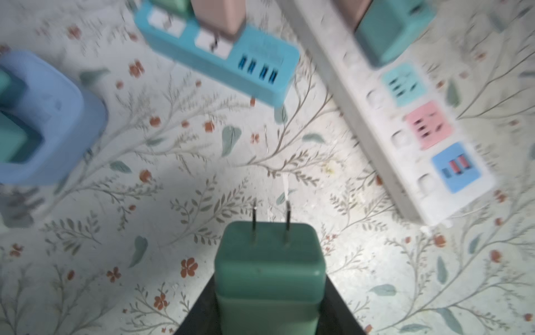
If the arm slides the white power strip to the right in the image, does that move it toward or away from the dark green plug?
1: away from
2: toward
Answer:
1
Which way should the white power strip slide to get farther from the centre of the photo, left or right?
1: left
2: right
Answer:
2
